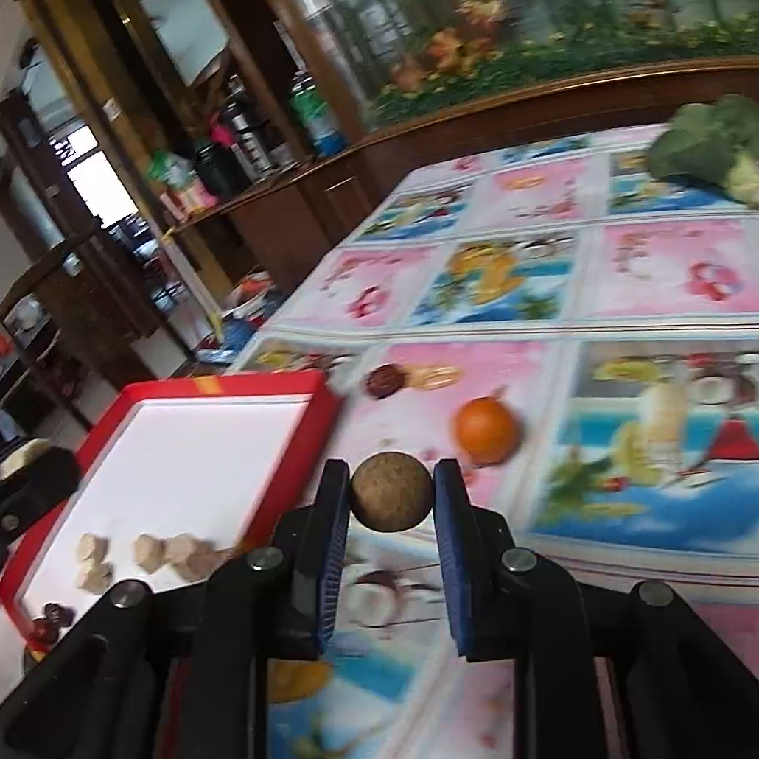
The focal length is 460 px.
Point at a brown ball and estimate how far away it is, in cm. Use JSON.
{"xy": [391, 492], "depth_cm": 10.9}
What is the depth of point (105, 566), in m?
0.258
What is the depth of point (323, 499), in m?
0.100
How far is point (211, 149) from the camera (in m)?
1.536
